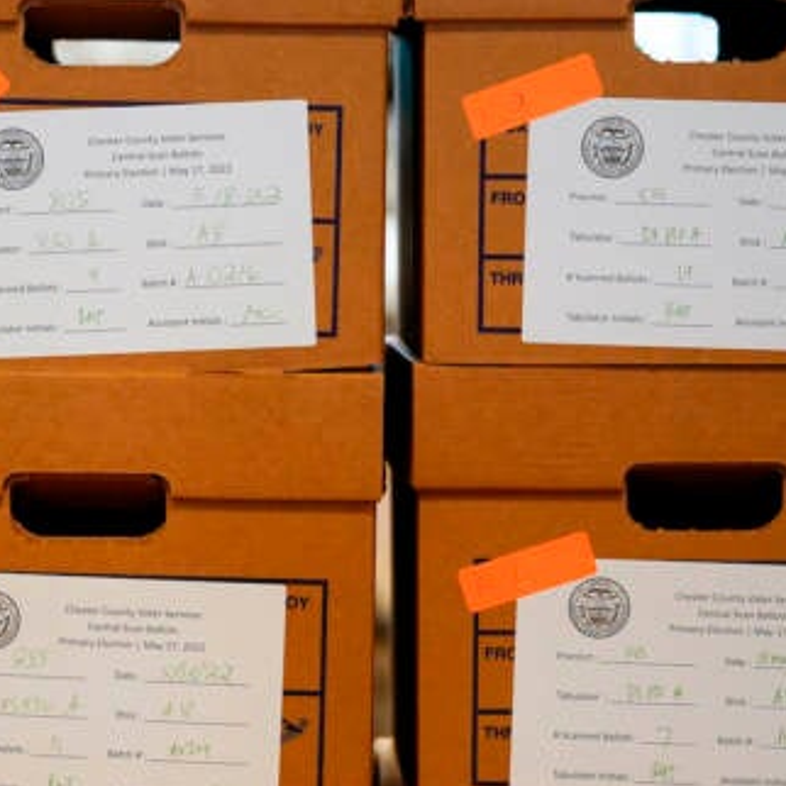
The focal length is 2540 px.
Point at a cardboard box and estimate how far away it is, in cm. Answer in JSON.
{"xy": [733, 447], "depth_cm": 136.6}
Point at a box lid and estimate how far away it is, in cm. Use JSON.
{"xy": [699, 425], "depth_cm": 136.6}
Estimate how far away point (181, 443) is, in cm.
136.2
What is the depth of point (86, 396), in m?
1.362
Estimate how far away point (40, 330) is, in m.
1.363
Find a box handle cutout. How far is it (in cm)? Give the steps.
Position in the image: (704, 496)
Edge pixels: (628, 496), (782, 494)
Size in pixels = √((782 - 628)² + (496 - 494)²) = 154 px
Real size ≈ 9.6 cm
Depth = focal length · real size / size in pixels = 2540 · 9.6 / 154 = 158.3 cm
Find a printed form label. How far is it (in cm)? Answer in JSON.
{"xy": [718, 225], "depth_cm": 135.3}
